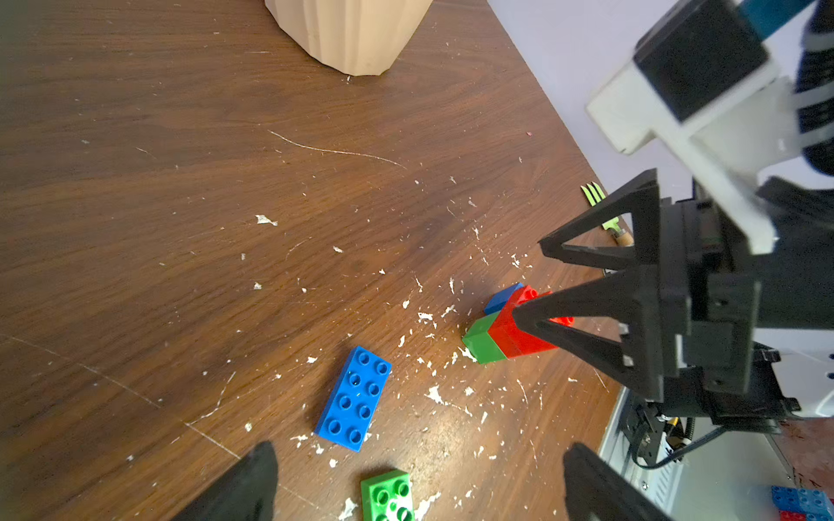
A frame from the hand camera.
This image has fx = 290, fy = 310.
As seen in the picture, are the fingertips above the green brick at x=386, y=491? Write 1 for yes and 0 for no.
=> 1.
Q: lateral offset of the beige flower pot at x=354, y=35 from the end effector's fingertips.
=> Left: 0.062 meters.
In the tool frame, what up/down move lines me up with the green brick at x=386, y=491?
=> Down: 0.125 meters.
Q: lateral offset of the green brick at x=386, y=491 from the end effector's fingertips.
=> Left: 0.021 meters.
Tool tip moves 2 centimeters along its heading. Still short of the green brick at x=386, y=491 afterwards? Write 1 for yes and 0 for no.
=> 1
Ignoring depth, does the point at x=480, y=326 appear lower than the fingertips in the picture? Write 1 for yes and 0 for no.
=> 0.
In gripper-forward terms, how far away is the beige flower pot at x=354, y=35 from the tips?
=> 0.295 meters.
